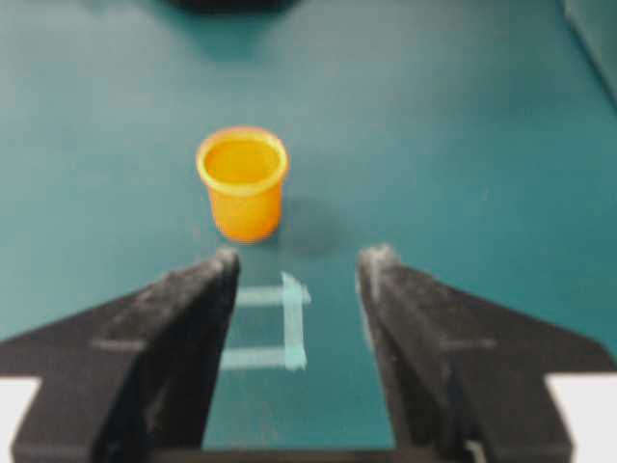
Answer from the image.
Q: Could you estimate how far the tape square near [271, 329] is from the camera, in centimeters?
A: 39.6 centimeters
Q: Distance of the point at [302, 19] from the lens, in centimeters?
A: 65.3 centimeters
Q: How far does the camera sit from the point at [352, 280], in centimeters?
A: 42.5 centimeters
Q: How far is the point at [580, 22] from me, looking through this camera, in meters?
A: 0.624 meters
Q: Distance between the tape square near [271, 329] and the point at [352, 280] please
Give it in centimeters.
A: 6.7 centimeters
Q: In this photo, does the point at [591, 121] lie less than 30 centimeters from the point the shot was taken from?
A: no
